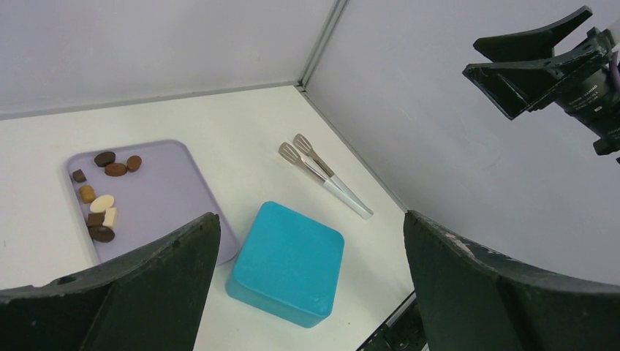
Is the teal box at (x=283, y=279) too wide to fit between gripper fingers that open to 8.6 centimetres? Return a boolean.
True
I need the teal box at (x=283, y=279) at the purple tray at (x=162, y=195). Do I move it left or right in the picture?
Left
Toward the teal box at (x=283, y=279), does the purple tray at (x=162, y=195) need to move up or down in the image?
Down
